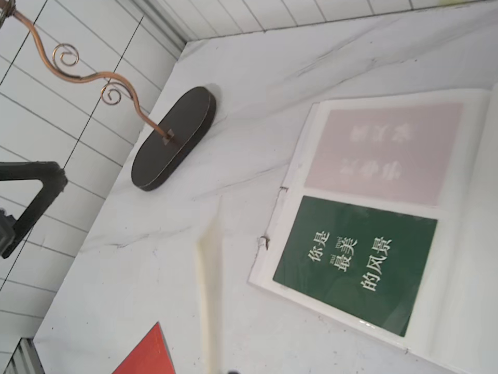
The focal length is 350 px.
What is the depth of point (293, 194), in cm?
43.9
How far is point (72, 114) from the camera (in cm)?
73.2
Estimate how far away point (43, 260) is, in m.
0.755
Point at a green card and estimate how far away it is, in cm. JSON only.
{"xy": [355, 254], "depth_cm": 35.3}
